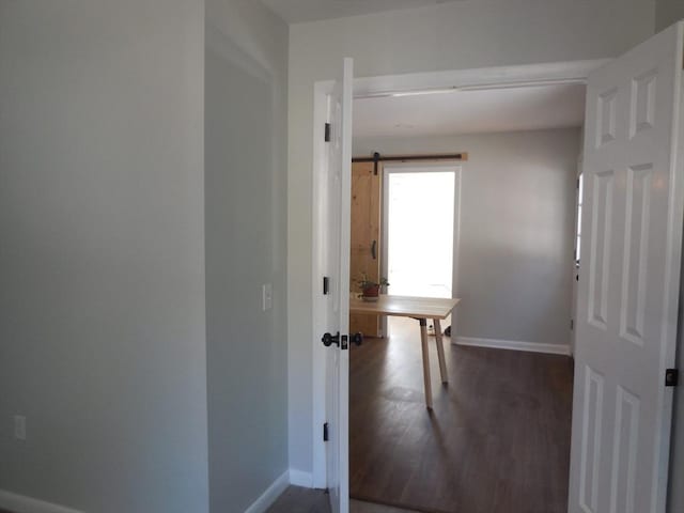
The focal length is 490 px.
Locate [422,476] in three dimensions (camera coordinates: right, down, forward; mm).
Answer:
(456, 1240, 2748)

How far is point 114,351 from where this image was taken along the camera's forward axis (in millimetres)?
2088

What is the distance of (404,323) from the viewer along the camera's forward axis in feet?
22.9

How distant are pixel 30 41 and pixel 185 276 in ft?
4.24

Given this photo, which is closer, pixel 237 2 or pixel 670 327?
pixel 670 327

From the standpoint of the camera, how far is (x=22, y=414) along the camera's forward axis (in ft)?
7.58

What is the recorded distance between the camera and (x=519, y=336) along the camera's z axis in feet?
18.1

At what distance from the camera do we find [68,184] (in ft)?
6.98

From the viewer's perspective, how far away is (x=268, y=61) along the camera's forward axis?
2314 millimetres

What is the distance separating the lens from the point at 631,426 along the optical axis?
5.66ft

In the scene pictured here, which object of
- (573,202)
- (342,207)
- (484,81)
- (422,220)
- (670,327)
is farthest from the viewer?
(422,220)

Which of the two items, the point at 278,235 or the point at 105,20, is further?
the point at 278,235

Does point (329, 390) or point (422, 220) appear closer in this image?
point (329, 390)

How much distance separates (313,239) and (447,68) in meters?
1.04

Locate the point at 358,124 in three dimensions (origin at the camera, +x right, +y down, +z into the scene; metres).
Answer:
(0.18, -1.43, 5.27)

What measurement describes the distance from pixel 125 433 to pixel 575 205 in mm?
4820

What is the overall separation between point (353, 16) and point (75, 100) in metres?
1.32

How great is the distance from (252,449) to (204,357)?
2.09 feet

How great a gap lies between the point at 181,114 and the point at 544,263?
456 centimetres

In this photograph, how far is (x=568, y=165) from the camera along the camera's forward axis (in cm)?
523

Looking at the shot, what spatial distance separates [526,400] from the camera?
3994 millimetres

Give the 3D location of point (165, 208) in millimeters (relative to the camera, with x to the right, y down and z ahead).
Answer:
(-705, -190, 1940)

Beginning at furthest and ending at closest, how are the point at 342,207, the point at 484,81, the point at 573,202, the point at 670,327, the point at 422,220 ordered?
the point at 422,220, the point at 573,202, the point at 484,81, the point at 342,207, the point at 670,327
